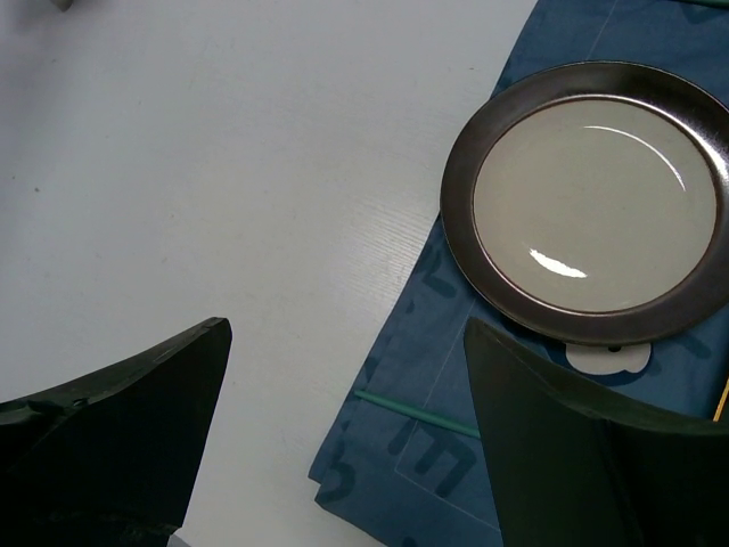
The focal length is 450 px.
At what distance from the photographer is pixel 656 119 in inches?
13.47

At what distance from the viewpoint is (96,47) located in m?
0.52

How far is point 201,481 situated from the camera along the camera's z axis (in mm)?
380

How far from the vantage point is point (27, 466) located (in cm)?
5.9

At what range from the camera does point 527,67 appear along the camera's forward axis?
0.39m

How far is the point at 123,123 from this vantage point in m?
0.49

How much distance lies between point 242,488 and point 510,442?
1.074ft

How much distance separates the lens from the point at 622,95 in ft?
1.15

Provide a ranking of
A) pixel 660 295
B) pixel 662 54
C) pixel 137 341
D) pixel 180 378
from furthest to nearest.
pixel 137 341
pixel 662 54
pixel 660 295
pixel 180 378

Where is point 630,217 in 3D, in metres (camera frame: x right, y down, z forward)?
(0.202, -0.048, 0.336)

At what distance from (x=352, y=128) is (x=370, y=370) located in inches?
8.87

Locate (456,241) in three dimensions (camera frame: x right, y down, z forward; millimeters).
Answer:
(71, -31, 350)

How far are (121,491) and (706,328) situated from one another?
36.6 centimetres

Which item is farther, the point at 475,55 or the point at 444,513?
the point at 475,55

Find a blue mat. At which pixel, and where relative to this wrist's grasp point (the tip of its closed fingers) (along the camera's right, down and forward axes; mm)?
(455, 341), offset (78, 32, 204)

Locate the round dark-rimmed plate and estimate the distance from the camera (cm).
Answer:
[594,199], 34.5 cm

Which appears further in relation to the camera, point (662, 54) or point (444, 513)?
point (662, 54)

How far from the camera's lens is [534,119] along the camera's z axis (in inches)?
14.30

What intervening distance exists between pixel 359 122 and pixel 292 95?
0.08m

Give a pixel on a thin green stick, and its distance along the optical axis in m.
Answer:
(417, 413), 0.349 m
